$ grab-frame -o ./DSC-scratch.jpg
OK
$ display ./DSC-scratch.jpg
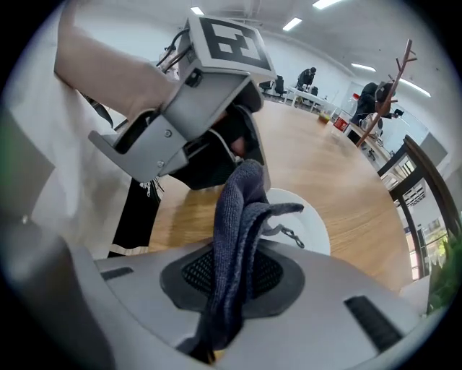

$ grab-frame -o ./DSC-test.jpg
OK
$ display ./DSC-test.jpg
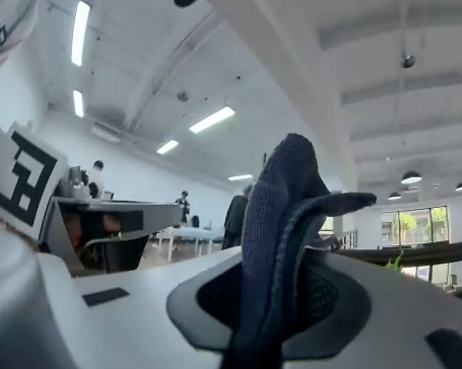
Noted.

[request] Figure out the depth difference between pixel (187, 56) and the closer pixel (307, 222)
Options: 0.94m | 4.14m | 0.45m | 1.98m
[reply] 1.98m
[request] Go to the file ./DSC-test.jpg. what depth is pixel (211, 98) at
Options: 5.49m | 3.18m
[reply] 3.18m
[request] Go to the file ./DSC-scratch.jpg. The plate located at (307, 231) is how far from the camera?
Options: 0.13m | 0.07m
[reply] 0.13m
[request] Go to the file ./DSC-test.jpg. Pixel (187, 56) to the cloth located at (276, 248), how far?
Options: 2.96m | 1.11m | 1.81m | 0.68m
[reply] 2.96m
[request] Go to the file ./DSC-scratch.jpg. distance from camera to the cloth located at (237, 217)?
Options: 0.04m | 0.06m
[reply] 0.06m
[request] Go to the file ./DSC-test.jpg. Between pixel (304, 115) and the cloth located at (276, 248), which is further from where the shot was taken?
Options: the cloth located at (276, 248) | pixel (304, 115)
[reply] pixel (304, 115)
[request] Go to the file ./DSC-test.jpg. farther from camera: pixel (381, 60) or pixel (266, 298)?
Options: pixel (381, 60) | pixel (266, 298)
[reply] pixel (381, 60)
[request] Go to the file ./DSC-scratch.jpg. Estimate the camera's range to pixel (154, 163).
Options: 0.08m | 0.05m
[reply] 0.08m
